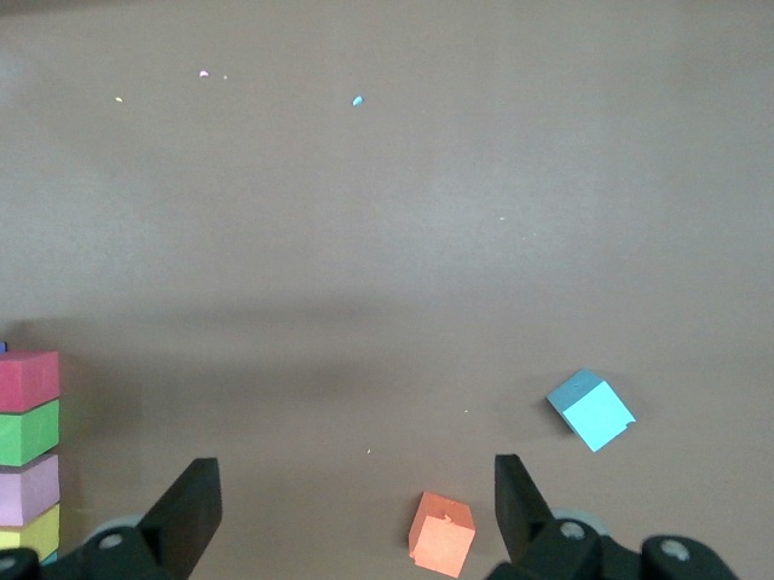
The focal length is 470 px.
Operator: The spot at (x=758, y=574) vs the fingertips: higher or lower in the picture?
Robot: Lower.
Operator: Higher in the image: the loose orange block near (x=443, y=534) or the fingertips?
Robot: The fingertips.
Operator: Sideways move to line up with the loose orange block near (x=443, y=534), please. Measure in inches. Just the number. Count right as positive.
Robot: 2.9
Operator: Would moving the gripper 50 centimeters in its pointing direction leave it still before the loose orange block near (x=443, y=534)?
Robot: No.
